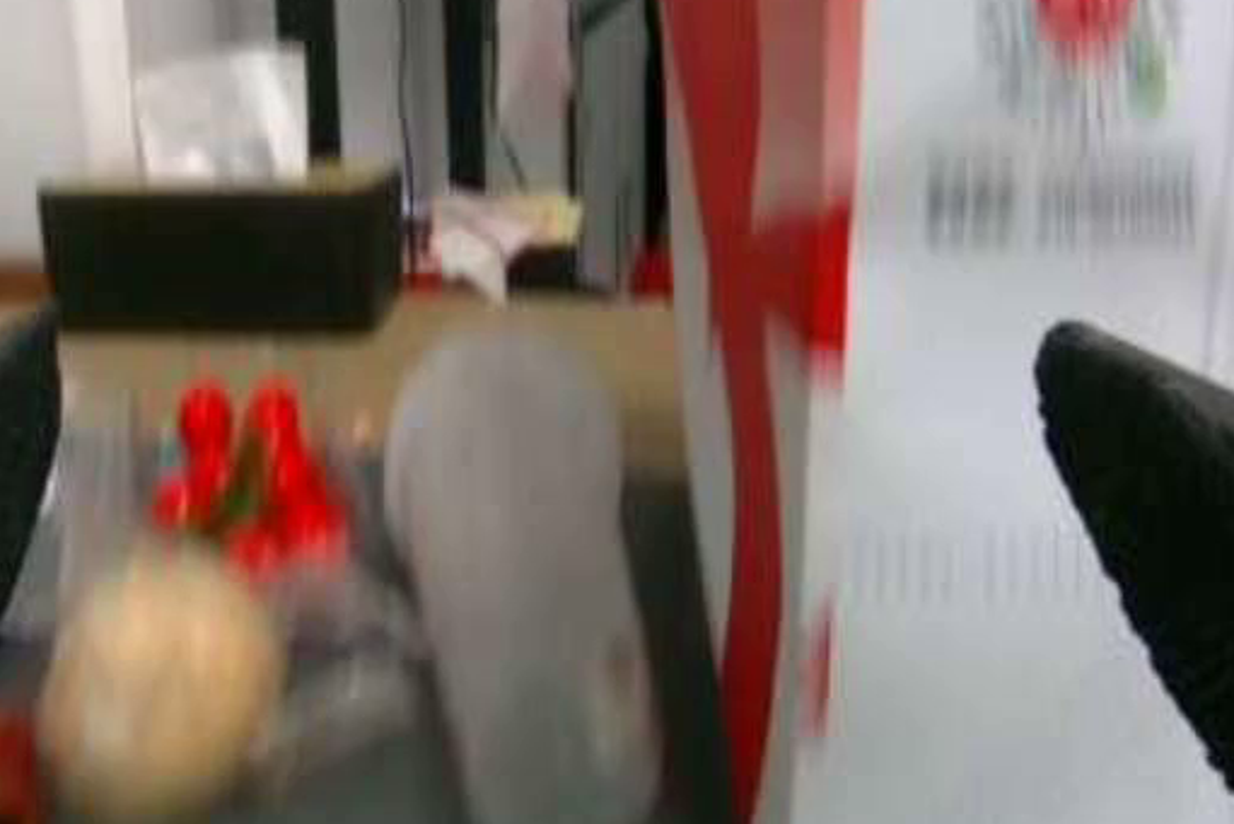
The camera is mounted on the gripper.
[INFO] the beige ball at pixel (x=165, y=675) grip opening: 6 cm.
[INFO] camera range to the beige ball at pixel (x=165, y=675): 36 cm.
